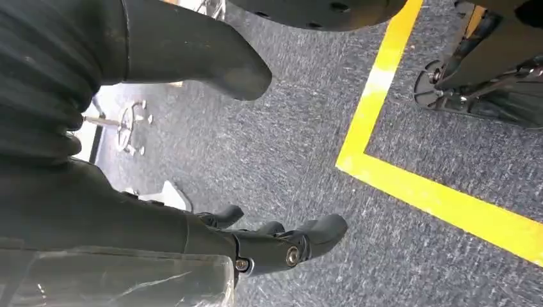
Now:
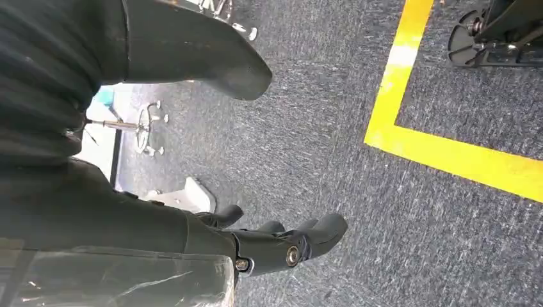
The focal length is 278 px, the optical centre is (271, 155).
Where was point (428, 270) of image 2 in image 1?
[382, 292]
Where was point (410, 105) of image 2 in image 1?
[379, 136]
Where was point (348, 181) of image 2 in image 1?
[318, 201]
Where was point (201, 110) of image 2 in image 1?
[185, 116]
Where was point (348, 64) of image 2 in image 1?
[327, 91]
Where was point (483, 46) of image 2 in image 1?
[442, 93]
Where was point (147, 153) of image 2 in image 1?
[127, 152]
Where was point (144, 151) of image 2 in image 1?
[124, 149]
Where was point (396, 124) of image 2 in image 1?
[365, 152]
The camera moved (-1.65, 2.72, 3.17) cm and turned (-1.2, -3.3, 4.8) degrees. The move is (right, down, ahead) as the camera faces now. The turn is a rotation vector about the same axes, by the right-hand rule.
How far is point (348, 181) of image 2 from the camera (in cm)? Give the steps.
Match in image 1: (318, 201)
Lens distortion: small
Without the rotation = (318, 201) rotated by (1.2, 3.3, -4.8) degrees = (338, 191)
Disparity in x = 338 - 348 = -10 px
Pixels from centre = 338 - 271 = 67 px
Depth = (focal length * move right - pixels from centre * move ahead) / disparity = (278 * (-1.65) - 67 * 3.17) / (-10) = (-458.7 - 212.39) / (-10) = -671.09 / (-10) = 67.1 cm
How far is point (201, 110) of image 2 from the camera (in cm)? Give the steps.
Match in image 1: (185, 116)
Lens distortion: small
Without the rotation = (185, 116) rotated by (1.2, 3.3, -4.8) degrees = (199, 117)
Disparity in y = 117 - 110 = 7 px, too small to triangulate
Depth ≈ 123.0 cm
